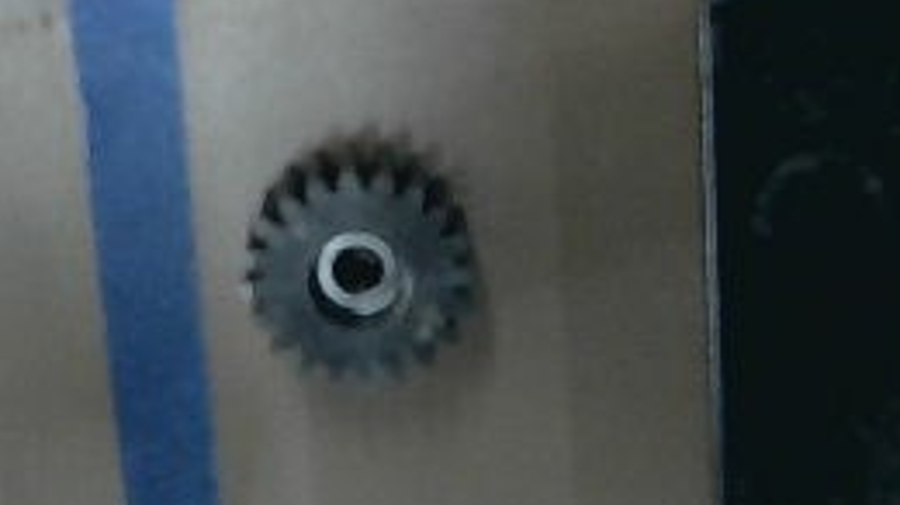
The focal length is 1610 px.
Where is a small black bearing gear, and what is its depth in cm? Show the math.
Location: (365, 257)
Edge pixels: (361, 143), (361, 375)
Size in pixels = 375 - 143 = 232 px
True size: about 2.3 cm
Depth = focal length * true size / size in pixels = 1610 * 2.3 / 232 = 16.0 cm
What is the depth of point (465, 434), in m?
0.17
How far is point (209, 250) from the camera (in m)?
0.16
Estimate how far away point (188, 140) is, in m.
0.16
